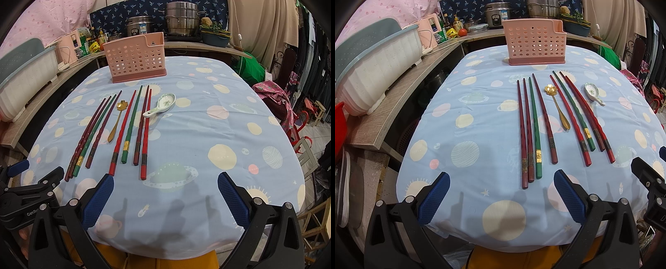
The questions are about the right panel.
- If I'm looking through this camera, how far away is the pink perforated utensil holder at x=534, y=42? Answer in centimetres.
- 27.9 cm
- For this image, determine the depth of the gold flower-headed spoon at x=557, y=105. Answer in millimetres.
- 219 mm
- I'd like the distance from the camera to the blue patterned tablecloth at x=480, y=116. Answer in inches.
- 9.1 in
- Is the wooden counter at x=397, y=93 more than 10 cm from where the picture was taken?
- Yep
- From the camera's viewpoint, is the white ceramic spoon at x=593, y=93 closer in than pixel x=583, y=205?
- Nope
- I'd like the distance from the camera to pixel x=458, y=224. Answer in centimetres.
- 12.6 cm
